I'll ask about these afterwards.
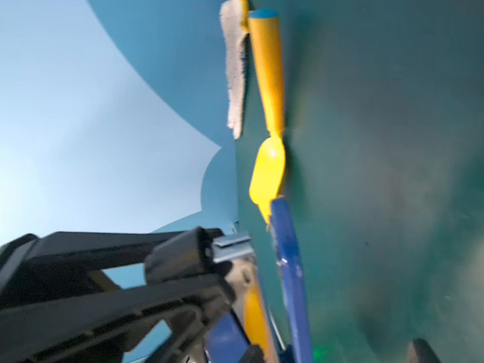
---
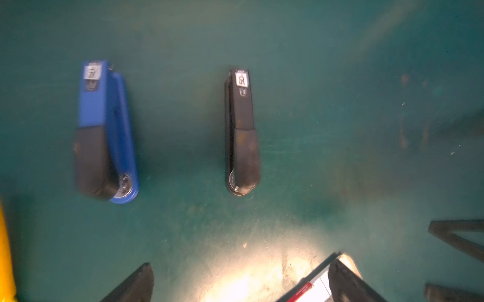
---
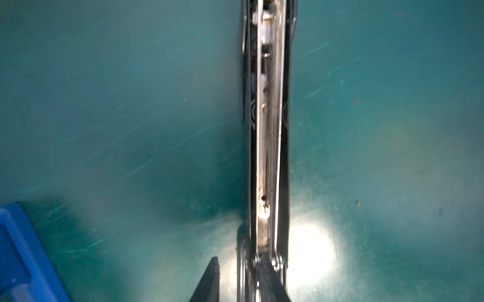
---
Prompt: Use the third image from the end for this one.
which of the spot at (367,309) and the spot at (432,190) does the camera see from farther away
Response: The spot at (367,309)

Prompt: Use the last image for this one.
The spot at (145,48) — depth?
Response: 10.7 cm

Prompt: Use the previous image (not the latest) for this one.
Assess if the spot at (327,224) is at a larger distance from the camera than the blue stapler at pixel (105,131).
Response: Yep

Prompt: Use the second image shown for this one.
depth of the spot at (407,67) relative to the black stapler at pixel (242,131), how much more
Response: 12.7 cm

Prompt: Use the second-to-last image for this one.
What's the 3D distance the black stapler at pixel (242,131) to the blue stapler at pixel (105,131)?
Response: 13.7 cm

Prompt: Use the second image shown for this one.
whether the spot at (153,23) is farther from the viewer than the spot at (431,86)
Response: Nope

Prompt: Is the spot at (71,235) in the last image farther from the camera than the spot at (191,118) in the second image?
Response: Nope

